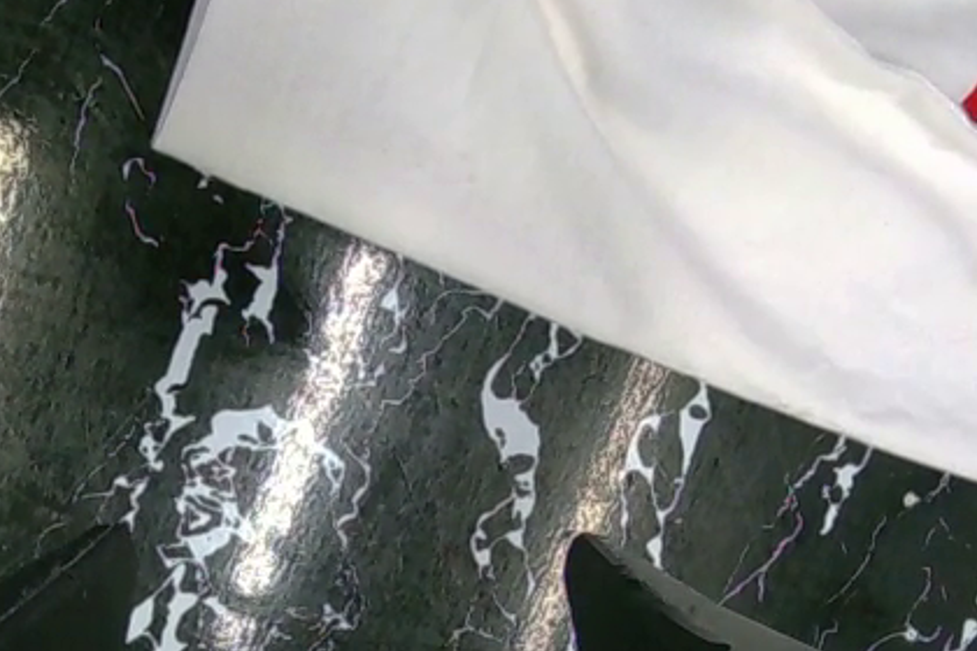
Query: Do you know how far the fingertips are from the white cloth at pixel x=598, y=101, in centimeters?
Result: 16.6 cm
